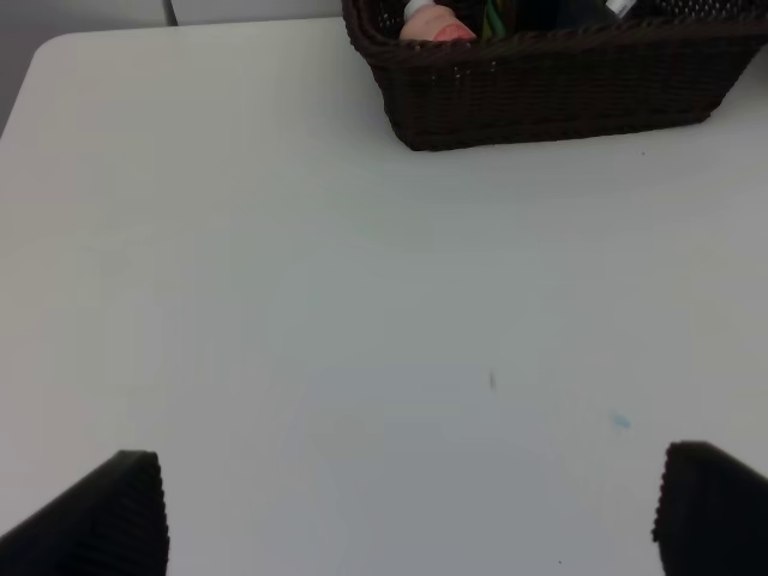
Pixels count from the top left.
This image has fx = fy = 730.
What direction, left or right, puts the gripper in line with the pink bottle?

For the pink bottle, it's right.

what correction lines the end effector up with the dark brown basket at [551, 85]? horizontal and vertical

I'd say 4.0 inches to the right and 0.6 inches up.

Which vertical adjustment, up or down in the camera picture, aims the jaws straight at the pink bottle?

Up in the wrist-cam view.

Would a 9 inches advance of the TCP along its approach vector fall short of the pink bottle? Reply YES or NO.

YES

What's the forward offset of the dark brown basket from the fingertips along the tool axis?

That'd be 14.8 inches.

